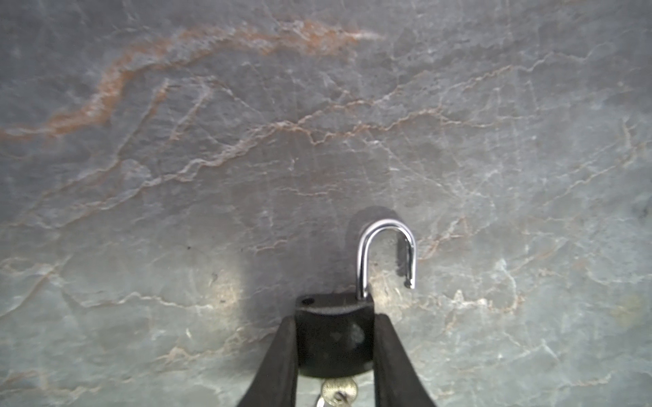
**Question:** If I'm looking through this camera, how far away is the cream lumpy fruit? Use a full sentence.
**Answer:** No cream lumpy fruit in view, so I can't say.

